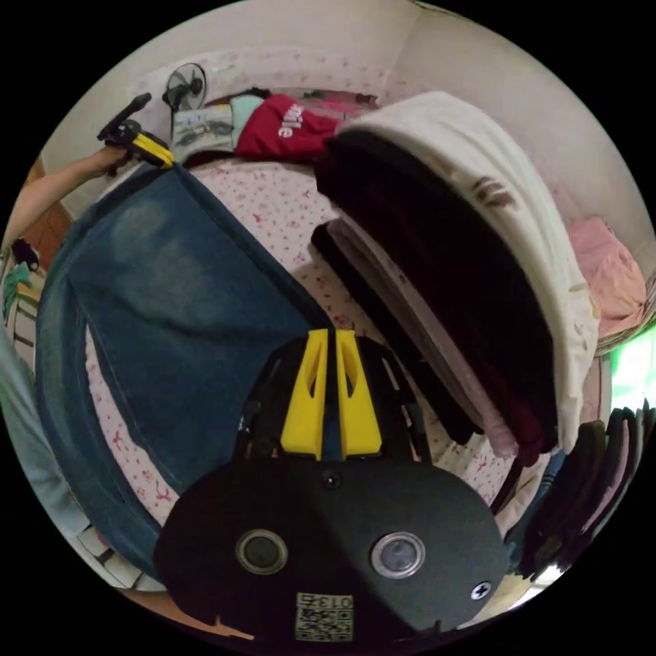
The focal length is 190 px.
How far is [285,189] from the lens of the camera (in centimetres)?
26.8

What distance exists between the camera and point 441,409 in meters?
0.19

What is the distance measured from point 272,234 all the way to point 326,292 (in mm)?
114

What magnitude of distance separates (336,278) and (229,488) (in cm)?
22.3

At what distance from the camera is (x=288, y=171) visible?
0.946 ft

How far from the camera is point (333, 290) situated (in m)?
0.22

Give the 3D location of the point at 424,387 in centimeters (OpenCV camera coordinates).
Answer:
(10.6, 5.9, 19.4)

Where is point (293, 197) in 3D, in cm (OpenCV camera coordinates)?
(-5.8, -22.2, 26.4)

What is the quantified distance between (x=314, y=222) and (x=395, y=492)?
0.30 meters

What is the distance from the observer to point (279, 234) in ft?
0.77

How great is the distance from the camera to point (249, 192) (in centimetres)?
25.2

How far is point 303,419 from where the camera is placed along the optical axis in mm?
68

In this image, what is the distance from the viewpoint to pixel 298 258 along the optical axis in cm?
22.7

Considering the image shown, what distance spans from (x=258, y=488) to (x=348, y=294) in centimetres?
20.9

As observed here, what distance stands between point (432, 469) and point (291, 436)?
49 millimetres

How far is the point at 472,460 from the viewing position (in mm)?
191

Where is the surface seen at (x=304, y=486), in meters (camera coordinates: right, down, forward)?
(-0.007, 0.042, 0.043)
